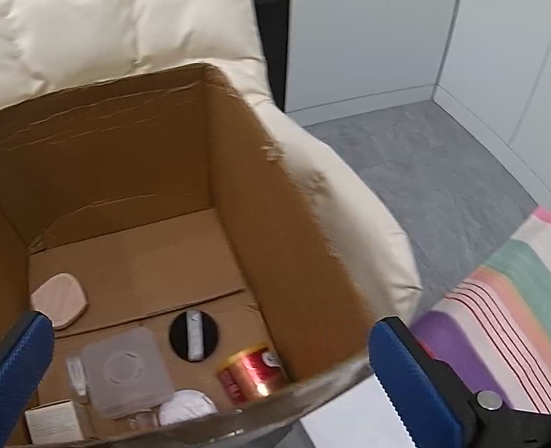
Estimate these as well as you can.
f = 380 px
farther item, pixel (149, 434) vs pixel (198, 23) = pixel (198, 23)
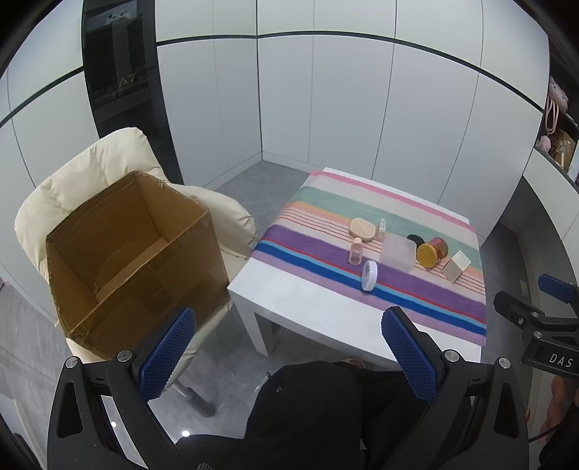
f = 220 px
farther item, pixel (285, 166) vs pixel (334, 291) = pixel (285, 166)
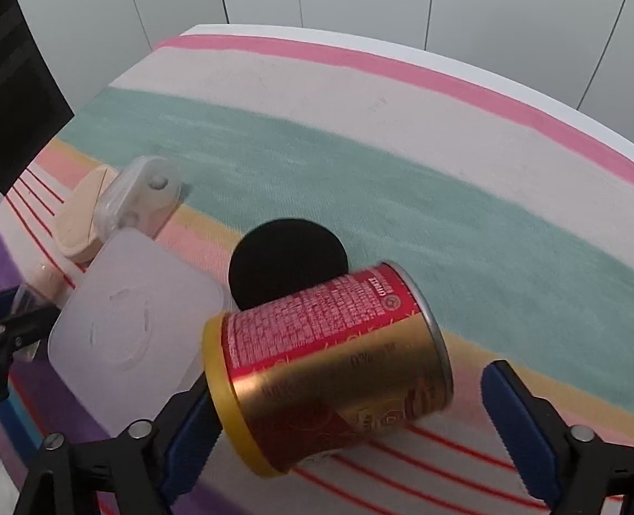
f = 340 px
farther item, pixel (140, 74) vs pixel (372, 197) = pixel (140, 74)
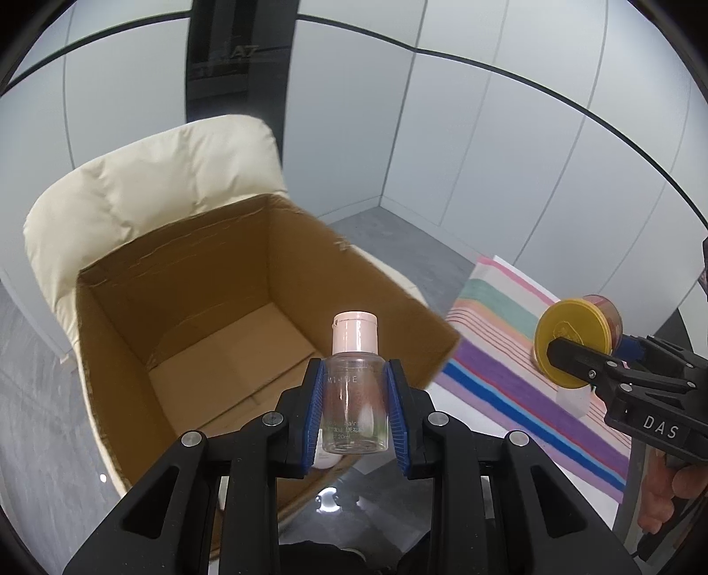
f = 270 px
farther item, pixel (474, 377) vs pixel (190, 287) = pixel (474, 377)
